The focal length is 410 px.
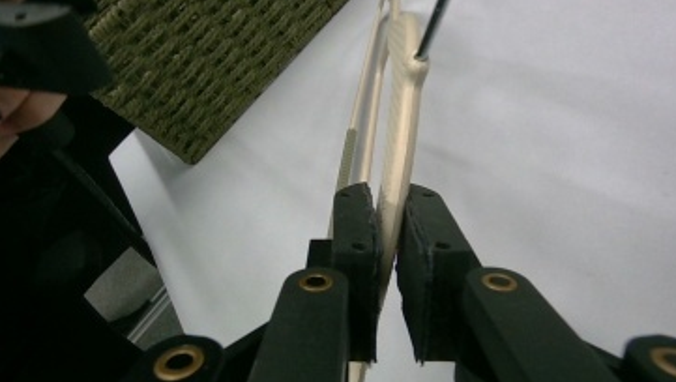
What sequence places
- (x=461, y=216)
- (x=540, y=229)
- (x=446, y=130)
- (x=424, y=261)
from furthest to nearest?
(x=446, y=130) > (x=461, y=216) > (x=540, y=229) > (x=424, y=261)

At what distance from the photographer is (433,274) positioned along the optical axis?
77 mm

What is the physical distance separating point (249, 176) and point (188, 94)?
0.302 feet

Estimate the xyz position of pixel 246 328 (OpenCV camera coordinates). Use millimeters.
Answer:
(-49, 74, 220)

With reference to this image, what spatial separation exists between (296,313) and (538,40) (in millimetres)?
216

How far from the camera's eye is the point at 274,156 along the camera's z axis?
11.60 inches

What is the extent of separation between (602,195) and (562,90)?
0.202ft

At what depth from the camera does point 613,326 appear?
0.130m

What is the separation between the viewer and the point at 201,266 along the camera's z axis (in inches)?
10.67

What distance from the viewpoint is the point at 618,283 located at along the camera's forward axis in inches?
5.35

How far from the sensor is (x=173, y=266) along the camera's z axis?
0.289 meters

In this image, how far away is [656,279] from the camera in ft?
0.428

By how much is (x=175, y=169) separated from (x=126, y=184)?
0.252ft

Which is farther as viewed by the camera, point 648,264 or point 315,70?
point 315,70

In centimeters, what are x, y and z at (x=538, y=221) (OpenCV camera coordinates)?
(8.2, 1.3, 16.3)

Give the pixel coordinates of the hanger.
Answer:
[403,109]

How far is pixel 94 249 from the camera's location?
0.387 metres

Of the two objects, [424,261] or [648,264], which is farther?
[648,264]
